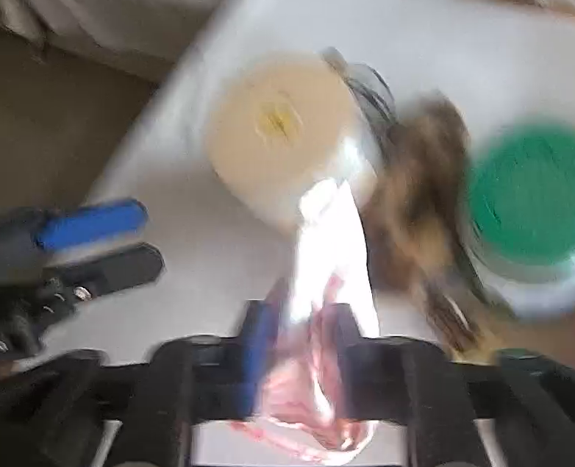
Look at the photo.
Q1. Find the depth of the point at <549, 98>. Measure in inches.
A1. It's about 12.6 inches away.

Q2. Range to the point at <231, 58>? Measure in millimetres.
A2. Maybe 433 millimetres.

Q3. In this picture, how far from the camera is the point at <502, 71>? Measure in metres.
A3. Around 0.339 metres.

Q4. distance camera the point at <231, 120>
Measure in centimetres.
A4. Approximately 27.8 centimetres.

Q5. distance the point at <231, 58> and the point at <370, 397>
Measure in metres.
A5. It's about 0.384 metres.

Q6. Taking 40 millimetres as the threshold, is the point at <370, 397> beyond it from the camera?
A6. yep

